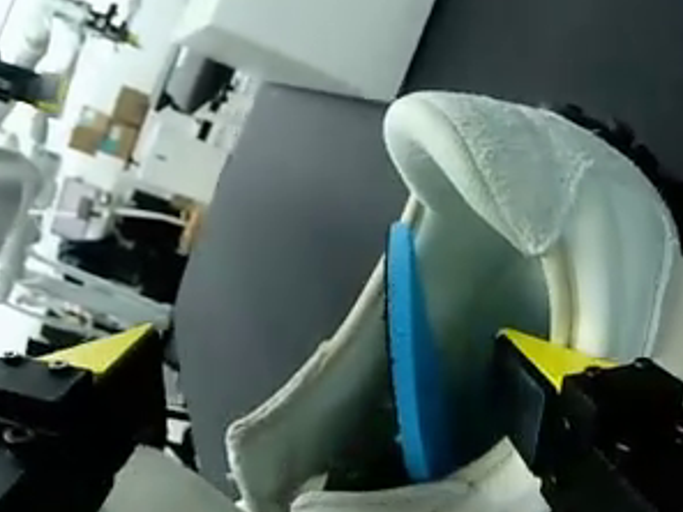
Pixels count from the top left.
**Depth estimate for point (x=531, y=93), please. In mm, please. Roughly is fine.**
Looks like 221 mm.

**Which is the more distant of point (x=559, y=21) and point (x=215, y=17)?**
Point (x=215, y=17) is deeper.

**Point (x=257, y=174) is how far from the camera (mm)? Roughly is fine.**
About 556 mm from the camera.

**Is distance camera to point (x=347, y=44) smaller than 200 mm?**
No

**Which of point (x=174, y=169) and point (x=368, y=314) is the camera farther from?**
The farther one is point (x=174, y=169).

